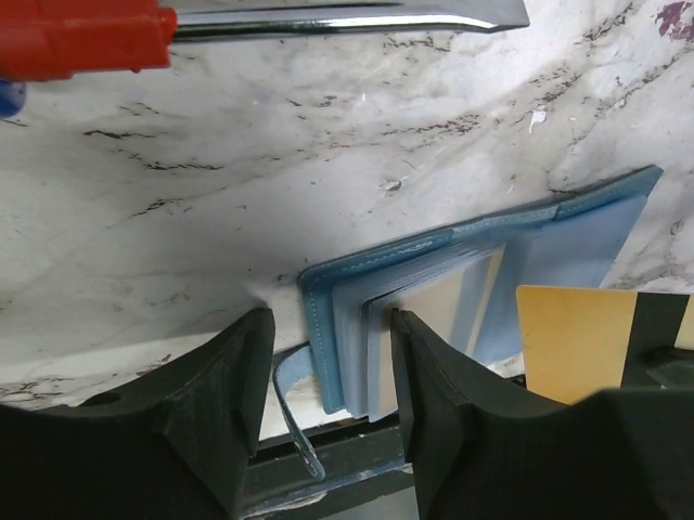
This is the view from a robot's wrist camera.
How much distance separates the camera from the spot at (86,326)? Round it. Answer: 13cm
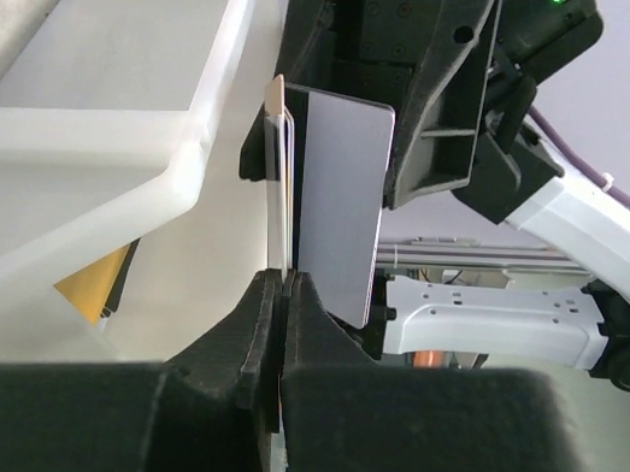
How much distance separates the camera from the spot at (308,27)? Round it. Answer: 20cm
